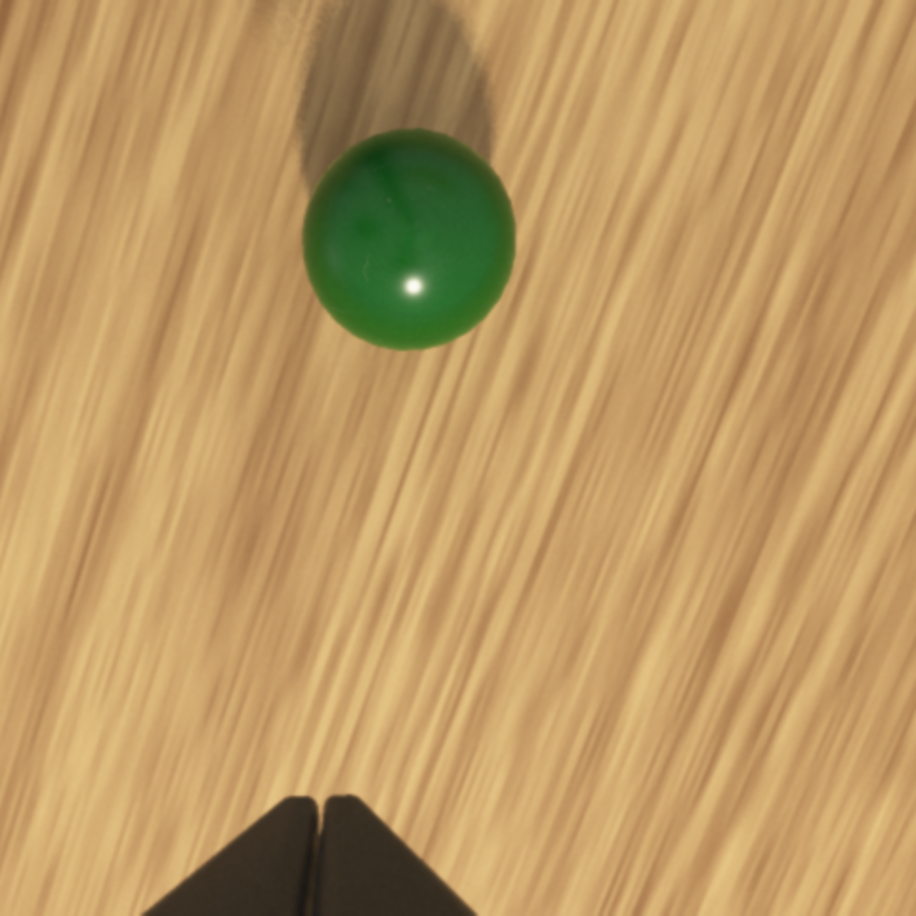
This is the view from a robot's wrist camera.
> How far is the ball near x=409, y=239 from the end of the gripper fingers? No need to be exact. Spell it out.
Five inches.
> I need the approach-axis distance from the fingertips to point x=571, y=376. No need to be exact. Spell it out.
Six inches.
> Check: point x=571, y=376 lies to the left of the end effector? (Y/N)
N.
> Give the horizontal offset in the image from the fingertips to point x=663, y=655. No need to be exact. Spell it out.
Right four inches.
